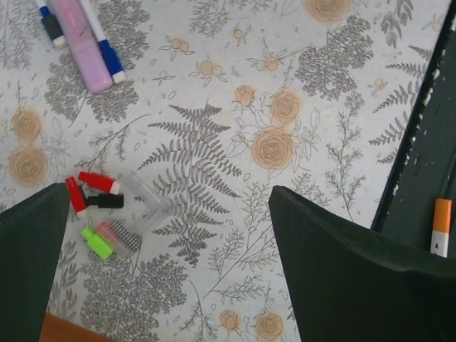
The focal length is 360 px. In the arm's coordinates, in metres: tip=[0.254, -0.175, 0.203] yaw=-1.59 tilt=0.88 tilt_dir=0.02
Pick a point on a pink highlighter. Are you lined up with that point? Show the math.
Pink highlighter: pixel (84, 51)
Where the gripper would land, going straight down: (182, 167)
Gap right in the image: about -0.088 m
Gap up in the image: about 0.105 m
Image right, in the arm's axes = (cos(yaw), sin(yaw)) = (cos(-1.59), sin(-1.59)) = (-0.019, -1.000)
Image up, in the arm's axes = (-sin(yaw), cos(yaw)) = (1.000, -0.019)
Move = gap right * image right + gap up * image up = -0.088 * (-0.019, -1.000) + 0.105 * (1.000, -0.019) = (0.107, 0.086) m
Target = tip + move = (0.254, -0.175) + (0.107, 0.086) = (0.361, -0.089) m
Length of the move = sqrt(0.107^2 + 0.086^2) = 0.137 m
Lined up (within 0.02 m)? 0.137 >= 0.02, so no
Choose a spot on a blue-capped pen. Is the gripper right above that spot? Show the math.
Blue-capped pen: pixel (114, 65)
Where the gripper would land, going straight down: (182, 167)
Gap right in the image: about -0.063 m
Gap up in the image: about 0.093 m
Image right, in the arm's axes = (cos(yaw), sin(yaw)) = (cos(-1.59), sin(-1.59)) = (-0.019, -1.000)
Image up, in the arm's axes = (-sin(yaw), cos(yaw)) = (1.000, -0.019)
Move = gap right * image right + gap up * image up = -0.063 * (-0.019, -1.000) + 0.093 * (1.000, -0.019) = (0.094, 0.061) m
Target = tip + move = (0.254, -0.175) + (0.094, 0.061) = (0.348, -0.114) m
Length of the move = sqrt(0.094^2 + 0.061^2) = 0.112 m
Lined up (within 0.02 m)? 0.112 >= 0.02, so no
